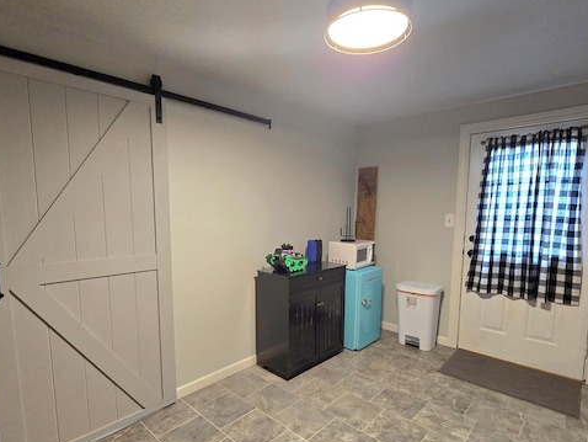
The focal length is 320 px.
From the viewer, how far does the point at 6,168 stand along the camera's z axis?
5.15 ft

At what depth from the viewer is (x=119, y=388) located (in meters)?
1.92

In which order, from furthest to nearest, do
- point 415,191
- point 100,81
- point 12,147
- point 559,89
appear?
point 415,191
point 559,89
point 100,81
point 12,147

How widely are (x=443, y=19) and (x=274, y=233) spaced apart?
1928 mm

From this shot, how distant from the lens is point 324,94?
288 centimetres

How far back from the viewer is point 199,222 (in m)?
2.39

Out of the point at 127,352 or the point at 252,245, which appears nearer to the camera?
the point at 127,352

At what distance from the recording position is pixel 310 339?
2.72 m

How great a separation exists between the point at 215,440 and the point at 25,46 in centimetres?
242

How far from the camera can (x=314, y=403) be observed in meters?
2.21

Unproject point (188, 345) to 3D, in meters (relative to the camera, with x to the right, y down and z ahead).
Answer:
(-0.81, 0.96, 2.32)

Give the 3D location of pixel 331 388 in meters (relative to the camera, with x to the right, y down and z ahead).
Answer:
(0.30, 1.34, 2.41)

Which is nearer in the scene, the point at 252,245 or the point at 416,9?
the point at 416,9

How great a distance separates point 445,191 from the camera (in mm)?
3312

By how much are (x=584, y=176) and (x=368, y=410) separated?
2494 millimetres

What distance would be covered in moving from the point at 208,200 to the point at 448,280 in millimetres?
2525

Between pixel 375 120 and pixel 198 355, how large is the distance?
304 centimetres

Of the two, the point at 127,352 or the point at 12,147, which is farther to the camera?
the point at 127,352

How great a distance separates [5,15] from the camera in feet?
5.34

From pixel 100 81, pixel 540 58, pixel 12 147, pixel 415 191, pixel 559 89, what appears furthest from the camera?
pixel 415 191

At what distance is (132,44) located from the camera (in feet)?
6.62

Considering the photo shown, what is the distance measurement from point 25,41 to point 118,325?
163cm

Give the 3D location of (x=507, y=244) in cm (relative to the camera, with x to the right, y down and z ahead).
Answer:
(192, 23, 292)
